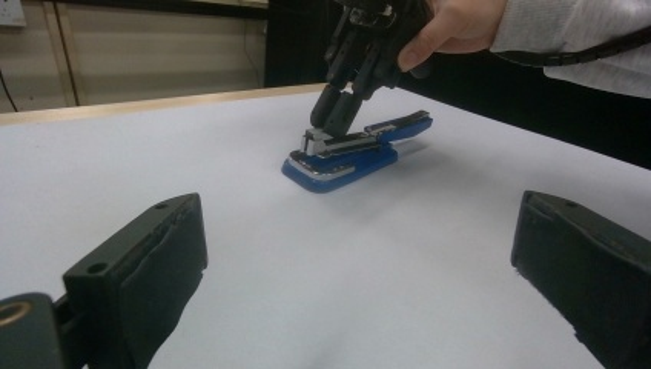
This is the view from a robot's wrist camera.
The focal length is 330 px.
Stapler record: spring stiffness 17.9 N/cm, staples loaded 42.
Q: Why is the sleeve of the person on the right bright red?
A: The sleeve isn't red; it's light grey.
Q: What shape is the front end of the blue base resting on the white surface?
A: Rounded
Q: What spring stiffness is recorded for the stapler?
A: 17.9 N/cm
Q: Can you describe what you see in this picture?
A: A person's hand holds a black robotic gripper against a blue stapler on a white tabletop, with two dark gripper fingers in the foreground.
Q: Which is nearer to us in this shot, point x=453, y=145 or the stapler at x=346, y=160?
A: the stapler at x=346, y=160
